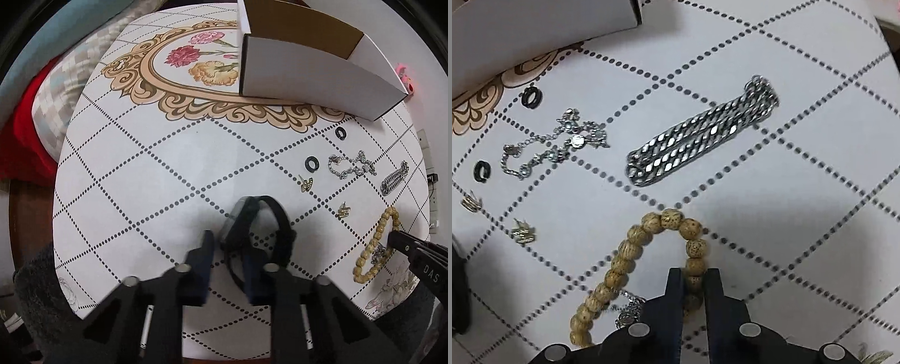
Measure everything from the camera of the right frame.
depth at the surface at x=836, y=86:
5 inches.
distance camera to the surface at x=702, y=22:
5 inches.
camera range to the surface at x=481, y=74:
5 inches.
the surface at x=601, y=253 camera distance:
5 inches.
